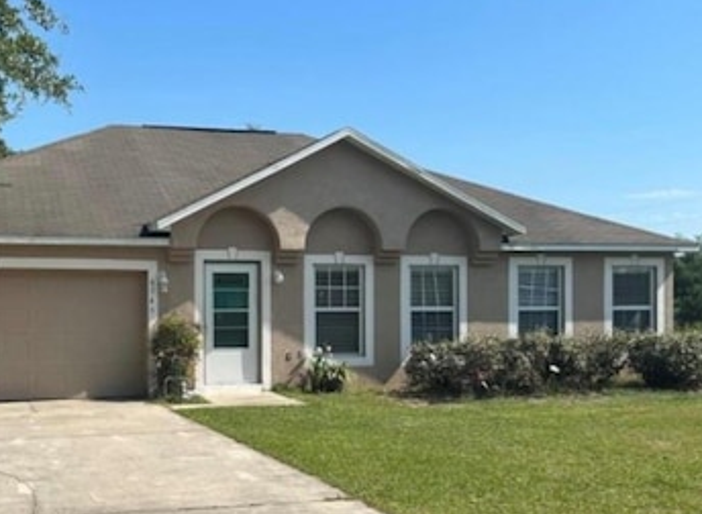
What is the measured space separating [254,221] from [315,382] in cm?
294

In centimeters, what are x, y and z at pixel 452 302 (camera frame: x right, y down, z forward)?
(183, 85, 1787)

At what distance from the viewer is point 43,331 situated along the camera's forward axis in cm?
1514

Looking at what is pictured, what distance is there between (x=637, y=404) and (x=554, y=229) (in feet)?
15.7

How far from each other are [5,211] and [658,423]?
10.4 m

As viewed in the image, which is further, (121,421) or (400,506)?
(121,421)

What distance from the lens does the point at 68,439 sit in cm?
1076

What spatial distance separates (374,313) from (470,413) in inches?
145

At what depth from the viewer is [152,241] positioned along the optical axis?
609 inches

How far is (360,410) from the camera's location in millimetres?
13851

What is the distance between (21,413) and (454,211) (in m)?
8.44

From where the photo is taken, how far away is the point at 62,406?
14.1 m

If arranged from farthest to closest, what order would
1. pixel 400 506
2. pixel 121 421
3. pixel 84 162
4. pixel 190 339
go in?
1. pixel 84 162
2. pixel 190 339
3. pixel 121 421
4. pixel 400 506

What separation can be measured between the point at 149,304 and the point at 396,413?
181 inches

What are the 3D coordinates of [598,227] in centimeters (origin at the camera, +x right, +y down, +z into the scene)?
(490, -57, 1979)

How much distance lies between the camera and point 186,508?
283 inches

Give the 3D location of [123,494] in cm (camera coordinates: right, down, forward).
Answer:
(-187, 196, 767)

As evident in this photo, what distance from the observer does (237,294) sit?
1633 centimetres

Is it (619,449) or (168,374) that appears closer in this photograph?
(619,449)

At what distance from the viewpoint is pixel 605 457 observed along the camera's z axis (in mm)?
9839

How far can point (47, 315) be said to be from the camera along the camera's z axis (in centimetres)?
1517

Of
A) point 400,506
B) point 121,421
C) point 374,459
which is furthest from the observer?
point 121,421

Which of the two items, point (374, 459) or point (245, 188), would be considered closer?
point (374, 459)
